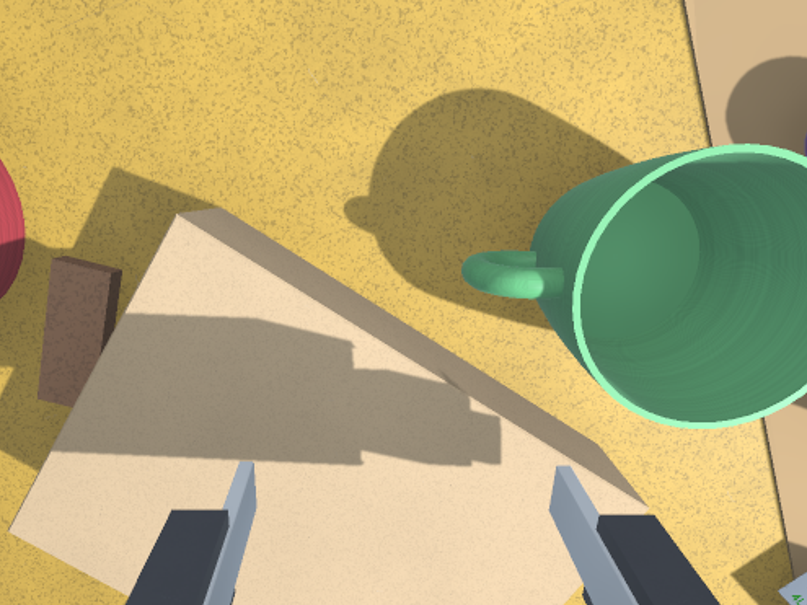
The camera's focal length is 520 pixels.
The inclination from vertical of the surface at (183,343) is 90°.
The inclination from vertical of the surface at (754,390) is 2°.
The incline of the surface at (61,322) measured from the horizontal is 0°.
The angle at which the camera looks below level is 77°.
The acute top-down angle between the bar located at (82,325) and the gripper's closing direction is 77°.
